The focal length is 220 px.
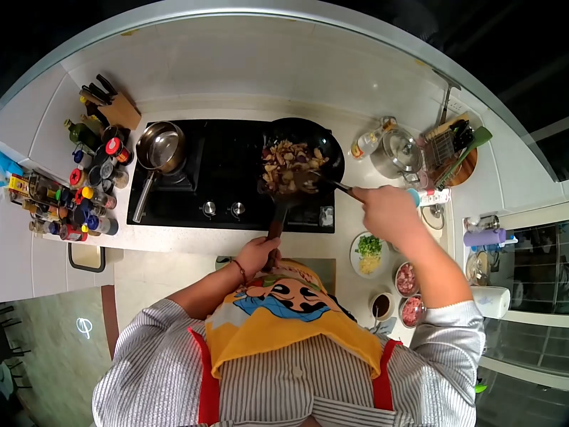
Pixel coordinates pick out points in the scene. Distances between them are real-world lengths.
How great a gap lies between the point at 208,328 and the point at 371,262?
2.263 feet

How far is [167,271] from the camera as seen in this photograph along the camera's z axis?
1.398 metres

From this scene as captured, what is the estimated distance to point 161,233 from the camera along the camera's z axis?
27.93 inches

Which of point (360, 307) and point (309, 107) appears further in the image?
point (309, 107)

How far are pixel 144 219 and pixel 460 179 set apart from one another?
52.15 inches

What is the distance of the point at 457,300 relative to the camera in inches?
10.85

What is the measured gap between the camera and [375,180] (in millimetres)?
916

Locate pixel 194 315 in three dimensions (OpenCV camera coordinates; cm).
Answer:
(-18.0, 19.7, 37.3)

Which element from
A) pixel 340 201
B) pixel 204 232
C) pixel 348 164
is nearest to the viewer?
pixel 204 232

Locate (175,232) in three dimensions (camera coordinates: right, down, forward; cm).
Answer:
(-38.6, 6.2, 71.0)

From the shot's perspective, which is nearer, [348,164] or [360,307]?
[360,307]

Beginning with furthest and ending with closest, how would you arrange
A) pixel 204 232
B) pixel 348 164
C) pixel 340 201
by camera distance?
pixel 348 164
pixel 340 201
pixel 204 232

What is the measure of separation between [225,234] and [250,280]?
0.938 feet

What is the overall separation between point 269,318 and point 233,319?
5.4 cm

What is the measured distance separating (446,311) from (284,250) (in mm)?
609

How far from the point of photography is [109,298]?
1240 millimetres

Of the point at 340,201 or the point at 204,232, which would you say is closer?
the point at 204,232

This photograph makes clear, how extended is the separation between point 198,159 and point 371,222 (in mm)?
643

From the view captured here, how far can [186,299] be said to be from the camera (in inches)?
15.29

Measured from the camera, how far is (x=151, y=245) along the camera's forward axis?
0.685m

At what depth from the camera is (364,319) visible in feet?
2.451

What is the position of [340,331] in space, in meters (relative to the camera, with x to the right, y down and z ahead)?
(0.071, 0.149, 0.245)

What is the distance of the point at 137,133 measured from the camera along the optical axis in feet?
2.441
